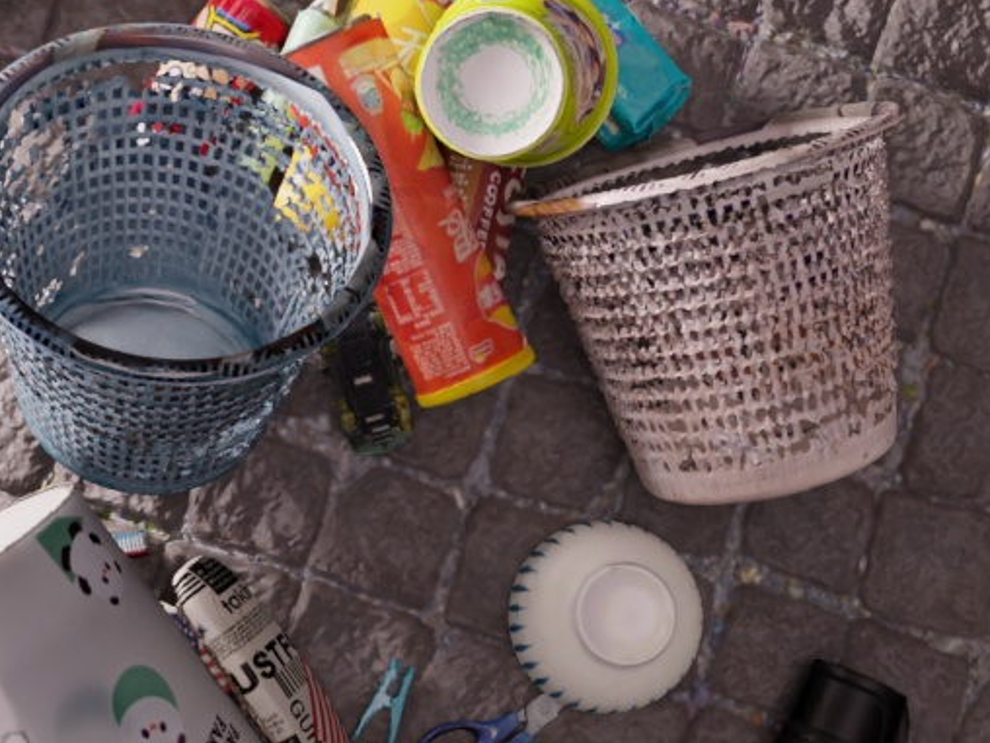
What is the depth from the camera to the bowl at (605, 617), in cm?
106.1
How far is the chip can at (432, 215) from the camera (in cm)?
100.4
